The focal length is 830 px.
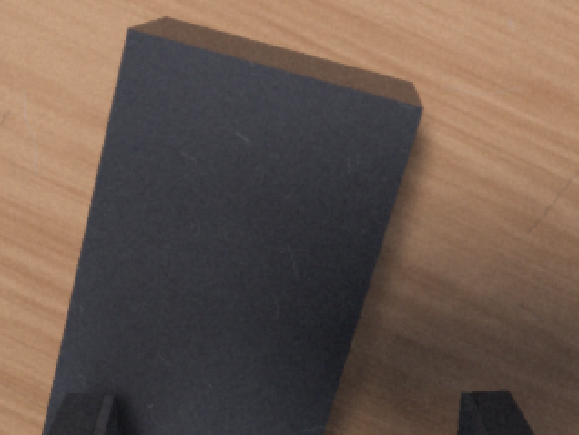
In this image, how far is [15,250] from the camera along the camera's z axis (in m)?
0.133

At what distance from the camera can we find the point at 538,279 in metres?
0.128

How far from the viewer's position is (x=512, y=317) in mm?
130

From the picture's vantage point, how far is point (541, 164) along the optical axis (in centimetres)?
12.2

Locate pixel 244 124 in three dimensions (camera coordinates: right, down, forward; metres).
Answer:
(-0.006, -0.012, 0.102)

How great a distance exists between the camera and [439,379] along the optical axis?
0.134m

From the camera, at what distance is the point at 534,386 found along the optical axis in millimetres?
133

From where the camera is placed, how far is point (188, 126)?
0.338 ft

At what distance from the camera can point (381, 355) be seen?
133 millimetres
